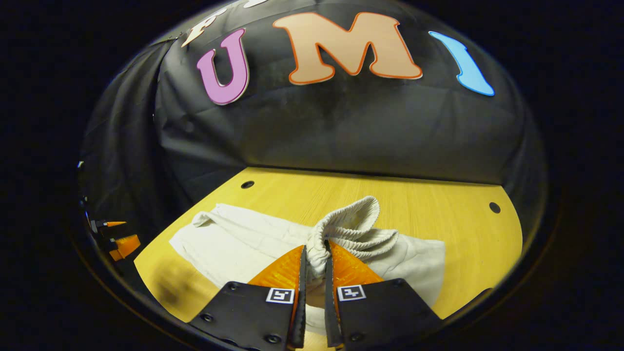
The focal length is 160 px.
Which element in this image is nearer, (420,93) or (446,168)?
(420,93)

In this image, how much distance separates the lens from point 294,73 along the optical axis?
326 millimetres

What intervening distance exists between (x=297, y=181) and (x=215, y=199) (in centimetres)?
33.6

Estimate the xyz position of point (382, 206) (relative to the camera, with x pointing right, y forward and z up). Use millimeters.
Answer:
(189, 388, -84)

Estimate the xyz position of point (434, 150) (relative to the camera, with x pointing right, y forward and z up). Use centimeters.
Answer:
(37.1, 36.3, 10.1)

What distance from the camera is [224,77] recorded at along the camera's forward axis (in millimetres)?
360

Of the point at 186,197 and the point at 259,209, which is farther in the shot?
the point at 186,197

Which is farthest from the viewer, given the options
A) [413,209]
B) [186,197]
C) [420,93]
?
[186,197]

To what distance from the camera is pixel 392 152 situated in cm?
42.7

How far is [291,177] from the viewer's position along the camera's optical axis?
610 mm

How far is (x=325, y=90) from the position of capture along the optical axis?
347 millimetres

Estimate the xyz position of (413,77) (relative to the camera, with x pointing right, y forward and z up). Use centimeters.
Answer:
(24.0, 23.4, 27.7)

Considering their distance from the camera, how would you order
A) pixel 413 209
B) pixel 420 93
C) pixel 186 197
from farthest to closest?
1. pixel 186 197
2. pixel 413 209
3. pixel 420 93

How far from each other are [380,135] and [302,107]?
0.240 meters

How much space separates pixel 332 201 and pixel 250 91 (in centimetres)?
47.4

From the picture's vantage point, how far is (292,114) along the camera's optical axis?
0.440m

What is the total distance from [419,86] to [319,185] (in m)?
0.470

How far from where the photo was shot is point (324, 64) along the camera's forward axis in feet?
0.926

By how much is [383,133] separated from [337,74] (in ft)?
0.727

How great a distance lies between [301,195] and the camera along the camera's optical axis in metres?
0.499

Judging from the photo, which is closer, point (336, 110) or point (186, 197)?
point (336, 110)

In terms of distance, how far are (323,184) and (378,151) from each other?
22.2cm

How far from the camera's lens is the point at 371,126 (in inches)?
15.33
